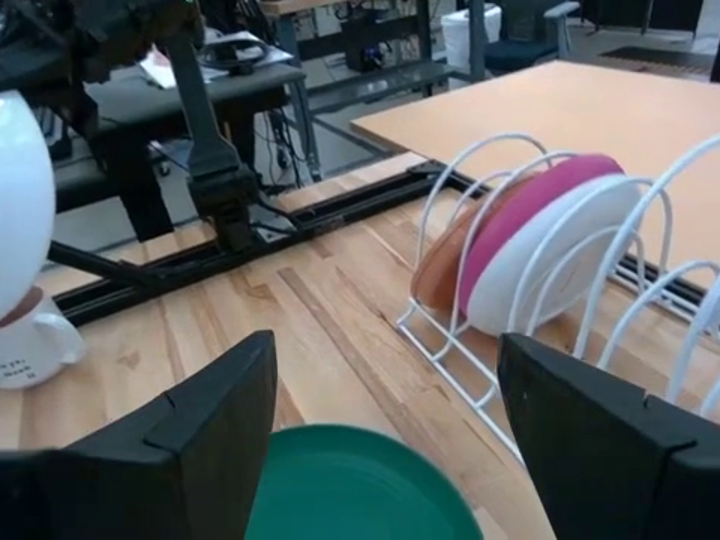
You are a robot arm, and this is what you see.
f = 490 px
In this picture, how far from the camera is the spot at (717, 488)? Measure in inches.

2.1

Next, the distance between the spot at (705, 209) and the spot at (465, 35). Measure in inches.

111.6

Let me know the depth of the spot at (506, 351). Measure in inches.

4.1

Who's farther from the camera here, the spot at (465, 35) or the spot at (695, 95)?

spot at (465, 35)

The spot at (243, 366) — depth? Measure in inches.

3.3

How distant is the spot at (695, 95) from the spot at (506, 351)? Measure in inches.

48.8

